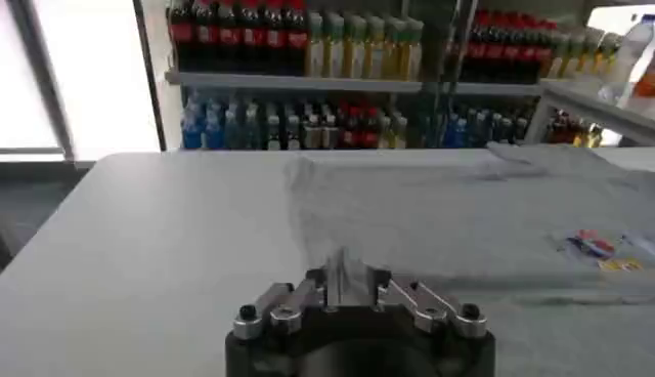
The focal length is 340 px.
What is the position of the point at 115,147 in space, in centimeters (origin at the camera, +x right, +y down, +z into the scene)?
(-113.4, -24.5, 178.2)

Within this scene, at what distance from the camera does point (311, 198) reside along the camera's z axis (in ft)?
1.297

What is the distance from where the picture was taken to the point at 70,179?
1796 millimetres

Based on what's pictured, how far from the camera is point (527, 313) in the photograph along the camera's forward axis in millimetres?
272

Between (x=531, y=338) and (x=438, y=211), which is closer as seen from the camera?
(x=531, y=338)

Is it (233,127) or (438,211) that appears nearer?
(438,211)

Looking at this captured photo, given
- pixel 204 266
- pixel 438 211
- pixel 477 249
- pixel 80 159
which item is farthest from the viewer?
pixel 80 159

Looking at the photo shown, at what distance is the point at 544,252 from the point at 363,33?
40.63 inches

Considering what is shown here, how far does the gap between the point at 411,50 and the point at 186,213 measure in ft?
3.628

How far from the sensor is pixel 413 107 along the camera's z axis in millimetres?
1361

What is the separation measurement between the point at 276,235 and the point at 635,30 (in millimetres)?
1207

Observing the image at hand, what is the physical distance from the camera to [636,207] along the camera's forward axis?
438 millimetres

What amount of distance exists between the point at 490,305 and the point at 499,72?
1332 mm

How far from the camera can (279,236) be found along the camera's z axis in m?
0.333

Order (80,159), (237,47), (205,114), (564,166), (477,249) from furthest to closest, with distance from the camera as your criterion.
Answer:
(80,159), (205,114), (237,47), (564,166), (477,249)

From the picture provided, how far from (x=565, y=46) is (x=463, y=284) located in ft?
4.858

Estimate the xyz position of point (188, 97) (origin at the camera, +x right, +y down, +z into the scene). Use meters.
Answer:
(-0.564, -0.384, 1.357)

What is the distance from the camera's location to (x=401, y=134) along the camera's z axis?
135.3 cm

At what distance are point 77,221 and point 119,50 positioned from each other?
5.222 ft

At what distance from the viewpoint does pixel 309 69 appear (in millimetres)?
1178

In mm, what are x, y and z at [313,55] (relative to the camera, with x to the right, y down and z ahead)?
(-51, -469, 1153)

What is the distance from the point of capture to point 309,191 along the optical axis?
0.408 metres

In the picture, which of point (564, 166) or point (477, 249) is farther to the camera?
point (564, 166)
